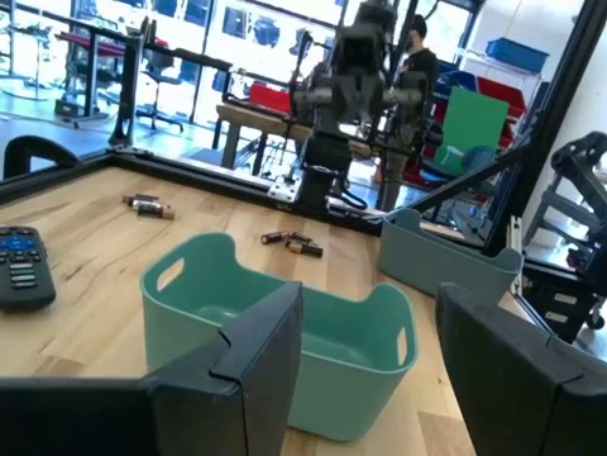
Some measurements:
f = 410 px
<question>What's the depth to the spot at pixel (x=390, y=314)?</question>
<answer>342 mm</answer>
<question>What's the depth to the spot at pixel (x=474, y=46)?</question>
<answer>3137 mm</answer>
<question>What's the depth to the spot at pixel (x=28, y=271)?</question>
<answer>355 mm</answer>
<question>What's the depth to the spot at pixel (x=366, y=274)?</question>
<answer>569 mm</answer>
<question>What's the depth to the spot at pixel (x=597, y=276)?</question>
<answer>764 mm</answer>
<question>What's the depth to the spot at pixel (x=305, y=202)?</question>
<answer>712 mm</answer>
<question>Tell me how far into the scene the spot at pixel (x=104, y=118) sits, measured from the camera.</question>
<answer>3651 mm</answer>
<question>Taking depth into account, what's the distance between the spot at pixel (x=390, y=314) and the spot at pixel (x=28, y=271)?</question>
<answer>303 mm</answer>
